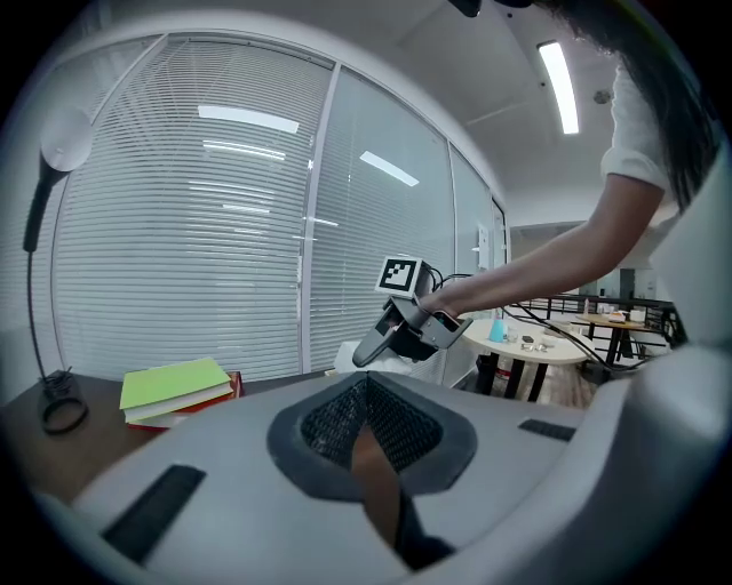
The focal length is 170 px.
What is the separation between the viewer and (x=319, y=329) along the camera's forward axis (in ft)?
2.199

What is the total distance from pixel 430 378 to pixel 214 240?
147.5cm

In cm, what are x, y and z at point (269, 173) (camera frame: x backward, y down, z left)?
(-51.0, -42.7, 35.5)

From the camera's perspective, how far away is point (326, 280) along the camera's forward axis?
0.676 meters

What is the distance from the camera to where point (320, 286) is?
2.179 ft

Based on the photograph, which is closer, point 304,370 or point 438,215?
point 304,370

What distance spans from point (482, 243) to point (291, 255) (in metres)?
1.820

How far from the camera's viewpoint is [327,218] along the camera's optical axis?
658mm

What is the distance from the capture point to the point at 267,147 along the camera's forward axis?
48.6 centimetres

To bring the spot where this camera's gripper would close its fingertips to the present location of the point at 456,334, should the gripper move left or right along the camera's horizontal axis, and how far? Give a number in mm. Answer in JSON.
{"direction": "right", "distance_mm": 116}

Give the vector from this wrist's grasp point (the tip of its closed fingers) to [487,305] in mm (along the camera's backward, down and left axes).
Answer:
(-125, -29, -179)

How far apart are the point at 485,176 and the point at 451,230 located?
62.43 inches

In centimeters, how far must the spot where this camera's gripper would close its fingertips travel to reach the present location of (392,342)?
14.7

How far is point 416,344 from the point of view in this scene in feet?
0.877

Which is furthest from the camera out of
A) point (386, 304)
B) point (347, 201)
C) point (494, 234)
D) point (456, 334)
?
point (494, 234)

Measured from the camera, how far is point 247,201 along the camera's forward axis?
1.586 feet

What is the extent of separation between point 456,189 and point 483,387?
1816 millimetres

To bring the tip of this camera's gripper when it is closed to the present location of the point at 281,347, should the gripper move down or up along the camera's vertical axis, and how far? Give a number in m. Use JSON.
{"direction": "down", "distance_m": 0.166}

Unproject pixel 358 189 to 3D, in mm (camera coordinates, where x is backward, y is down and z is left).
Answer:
(-726, -463, 37)

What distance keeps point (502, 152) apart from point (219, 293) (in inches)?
167.25

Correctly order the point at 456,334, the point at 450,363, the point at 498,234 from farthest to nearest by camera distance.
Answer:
the point at 498,234 → the point at 450,363 → the point at 456,334

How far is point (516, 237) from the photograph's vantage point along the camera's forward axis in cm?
275.8

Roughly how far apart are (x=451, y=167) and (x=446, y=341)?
1601mm

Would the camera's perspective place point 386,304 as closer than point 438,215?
Yes

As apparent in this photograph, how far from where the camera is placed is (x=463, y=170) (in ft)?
4.464

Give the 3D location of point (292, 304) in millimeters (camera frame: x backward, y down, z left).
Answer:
(-609, 55, 276)

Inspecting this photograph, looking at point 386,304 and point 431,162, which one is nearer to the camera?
point 386,304
